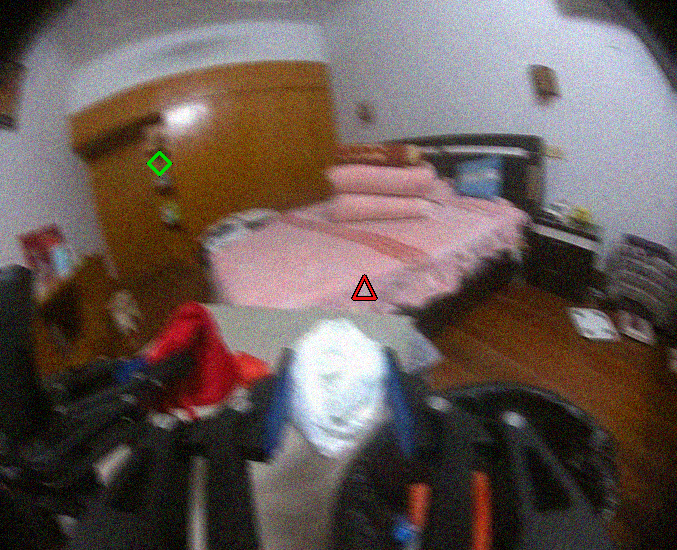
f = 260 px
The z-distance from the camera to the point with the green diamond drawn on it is 7.9 ft.
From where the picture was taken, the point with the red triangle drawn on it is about 2.8 ft away.
